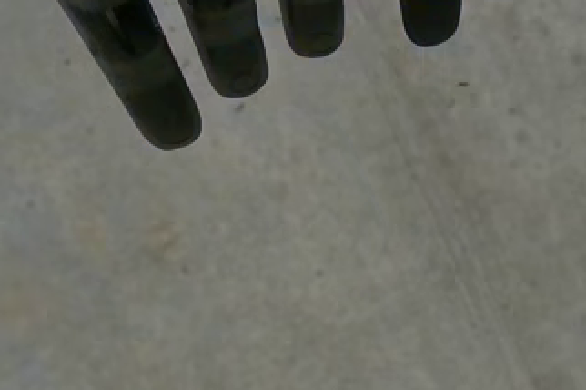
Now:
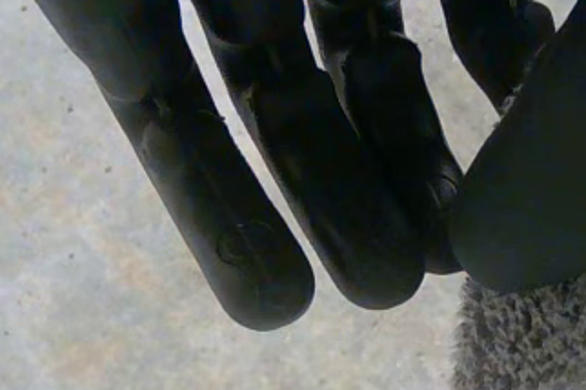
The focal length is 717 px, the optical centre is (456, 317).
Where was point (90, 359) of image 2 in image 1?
[22, 309]
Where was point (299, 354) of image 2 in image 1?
[232, 355]
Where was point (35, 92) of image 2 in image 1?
[37, 36]
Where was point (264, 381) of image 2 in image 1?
[191, 372]
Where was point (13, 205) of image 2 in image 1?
out of view
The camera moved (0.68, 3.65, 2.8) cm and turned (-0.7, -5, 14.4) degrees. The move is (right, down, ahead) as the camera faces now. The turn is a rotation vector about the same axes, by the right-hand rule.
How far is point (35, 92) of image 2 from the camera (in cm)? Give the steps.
Same point in image 1: (37, 36)
Lens distortion: too large to triangulate
Depth by eye ≈ 62.4 cm
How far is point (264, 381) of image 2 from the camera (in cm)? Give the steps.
Same point in image 1: (191, 372)
Lens distortion: small
Corrected for the turn = (191, 372) rotated by (0.7, 5, -14.4) degrees = (280, 417)
Shift in y = 417 − 381 = 36 px
Pixels from centre = 417 − 317 = 100 px
Depth = (focal length × move down − pixels from centre × move ahead) / shift = (717 × 3.65 − 100 × 2.8) / 36 = (2617.05 − 280) / 36 = 2337.05 / 36 = 64.9 cm
